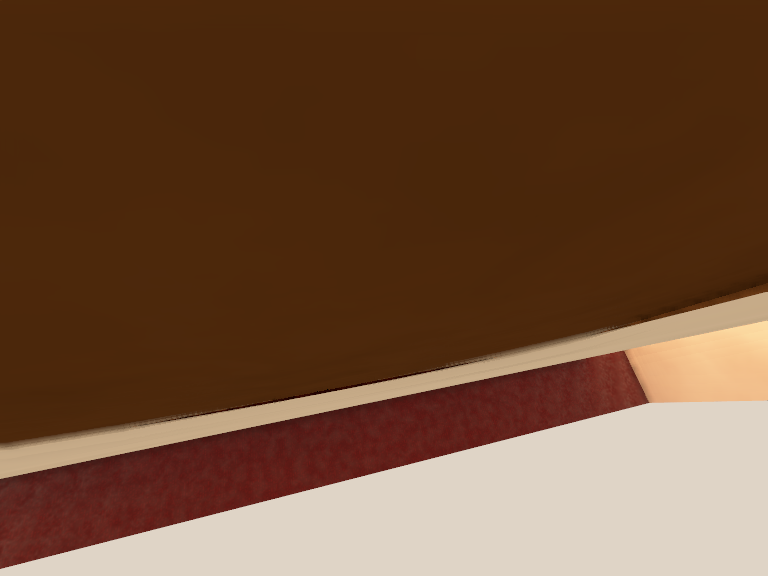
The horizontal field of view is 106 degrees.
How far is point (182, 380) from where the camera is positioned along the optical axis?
0.52 metres

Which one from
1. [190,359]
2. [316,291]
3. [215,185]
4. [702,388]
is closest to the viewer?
[215,185]

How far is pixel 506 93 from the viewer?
0.374 ft

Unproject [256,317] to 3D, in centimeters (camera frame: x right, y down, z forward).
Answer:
(-12.9, 3.0, 29.4)

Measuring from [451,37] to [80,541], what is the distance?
1.88 m

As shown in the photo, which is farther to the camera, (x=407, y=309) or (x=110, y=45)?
(x=407, y=309)

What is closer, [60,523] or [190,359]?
[190,359]

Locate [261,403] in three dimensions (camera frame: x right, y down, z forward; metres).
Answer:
(-0.580, 0.547, 1.375)

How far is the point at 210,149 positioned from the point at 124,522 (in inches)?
67.72

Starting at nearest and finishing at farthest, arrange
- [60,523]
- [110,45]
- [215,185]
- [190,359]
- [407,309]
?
[110,45], [215,185], [407,309], [190,359], [60,523]

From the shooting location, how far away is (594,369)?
1677 mm

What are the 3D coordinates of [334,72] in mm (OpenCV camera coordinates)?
(-16, -70, 95)

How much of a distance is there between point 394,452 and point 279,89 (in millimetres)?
1533

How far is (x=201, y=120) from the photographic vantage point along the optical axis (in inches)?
3.98

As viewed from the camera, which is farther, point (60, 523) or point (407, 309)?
point (60, 523)

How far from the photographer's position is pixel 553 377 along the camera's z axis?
1624 millimetres

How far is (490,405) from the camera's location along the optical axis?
4.979ft

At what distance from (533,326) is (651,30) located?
0.73 meters

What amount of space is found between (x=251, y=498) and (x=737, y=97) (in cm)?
164.4

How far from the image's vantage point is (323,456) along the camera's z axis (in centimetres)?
132.7

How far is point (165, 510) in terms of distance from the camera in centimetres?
117.9

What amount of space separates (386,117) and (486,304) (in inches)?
14.27

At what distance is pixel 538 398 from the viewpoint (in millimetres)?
1567
